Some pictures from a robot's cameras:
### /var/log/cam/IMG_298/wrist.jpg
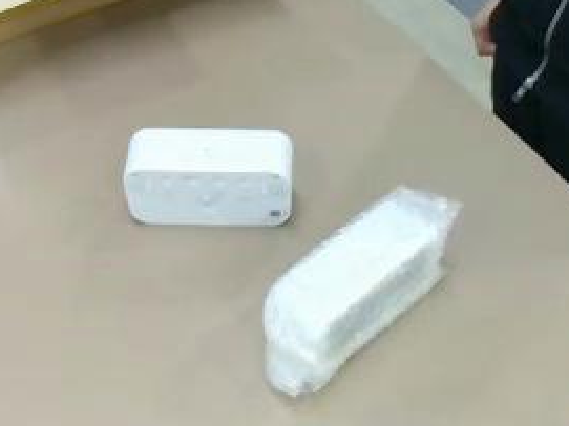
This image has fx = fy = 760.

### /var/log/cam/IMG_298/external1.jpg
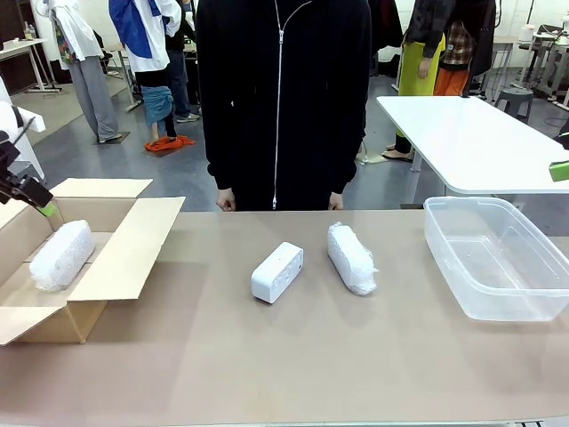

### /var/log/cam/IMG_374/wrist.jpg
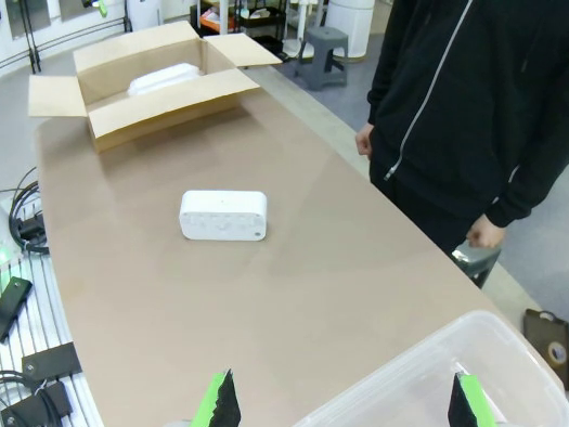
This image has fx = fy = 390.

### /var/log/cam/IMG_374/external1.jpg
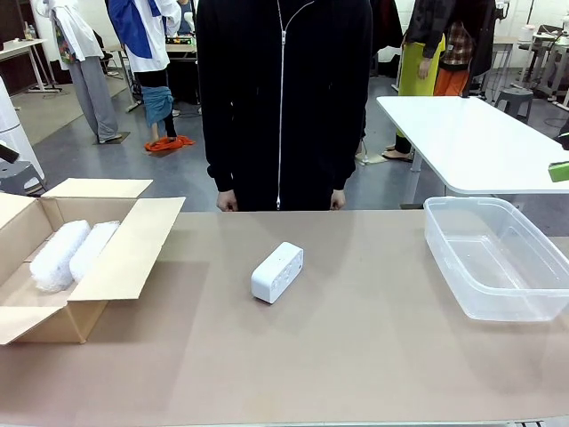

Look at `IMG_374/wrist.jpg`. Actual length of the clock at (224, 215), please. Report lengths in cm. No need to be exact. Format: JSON {"answer_cm": 14}
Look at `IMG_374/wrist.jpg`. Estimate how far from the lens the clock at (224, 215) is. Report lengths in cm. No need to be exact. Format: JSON {"answer_cm": 58}
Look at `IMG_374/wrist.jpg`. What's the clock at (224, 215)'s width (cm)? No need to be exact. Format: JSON {"answer_cm": 8}
